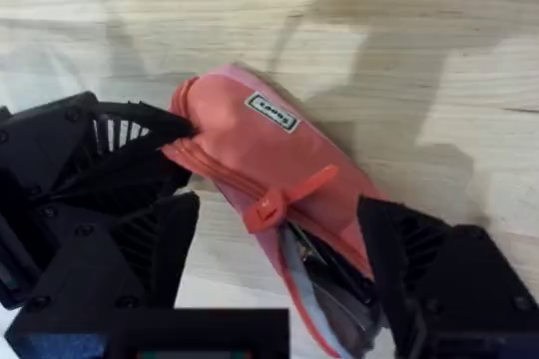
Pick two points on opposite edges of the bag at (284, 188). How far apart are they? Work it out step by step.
Actual span: about 21.0 cm
Opposite edges: (195, 78), (376, 301)
Span in pixels = sqrt((376 - 195)^2 + (301 - 78)^2) = 287 px
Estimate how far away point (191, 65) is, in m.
0.295
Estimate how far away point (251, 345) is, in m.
0.093
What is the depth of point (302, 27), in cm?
26.6
